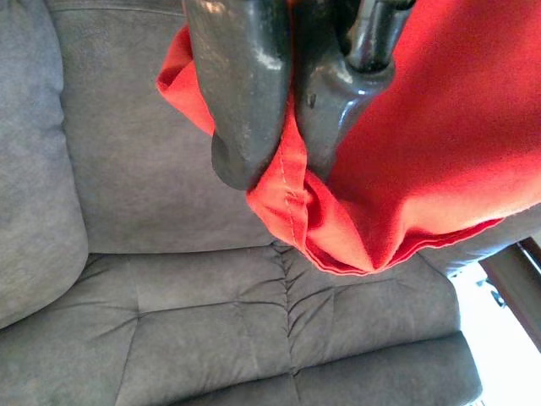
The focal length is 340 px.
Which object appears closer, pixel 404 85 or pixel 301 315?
pixel 404 85

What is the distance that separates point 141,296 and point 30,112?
1.604 feet

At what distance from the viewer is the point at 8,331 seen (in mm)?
609

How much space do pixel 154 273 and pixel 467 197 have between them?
0.74m

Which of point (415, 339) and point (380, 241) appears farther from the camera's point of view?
point (415, 339)

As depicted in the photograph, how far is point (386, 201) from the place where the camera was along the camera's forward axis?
0.09 meters

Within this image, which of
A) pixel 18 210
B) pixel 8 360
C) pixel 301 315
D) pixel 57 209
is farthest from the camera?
pixel 301 315

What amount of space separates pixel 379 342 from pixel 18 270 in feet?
2.95

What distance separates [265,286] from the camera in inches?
34.53

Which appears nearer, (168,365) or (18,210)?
(18,210)

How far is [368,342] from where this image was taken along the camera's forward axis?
0.95 m

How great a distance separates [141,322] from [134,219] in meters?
0.25

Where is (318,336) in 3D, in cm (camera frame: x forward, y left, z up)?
(90.6, -12.5, -36.6)

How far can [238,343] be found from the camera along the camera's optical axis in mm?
799

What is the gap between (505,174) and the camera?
90 millimetres

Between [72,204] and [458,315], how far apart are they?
1192 millimetres

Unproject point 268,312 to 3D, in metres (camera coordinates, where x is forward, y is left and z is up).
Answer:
(0.863, 0.011, -0.286)

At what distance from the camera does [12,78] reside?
301 millimetres

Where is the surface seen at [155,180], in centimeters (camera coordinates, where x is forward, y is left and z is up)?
(53.1, 18.8, 3.5)

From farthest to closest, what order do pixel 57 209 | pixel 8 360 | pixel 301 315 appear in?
pixel 301 315 → pixel 8 360 → pixel 57 209

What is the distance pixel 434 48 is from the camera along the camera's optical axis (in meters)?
0.11

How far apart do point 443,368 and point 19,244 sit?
111.0cm

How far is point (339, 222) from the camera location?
7.4 cm
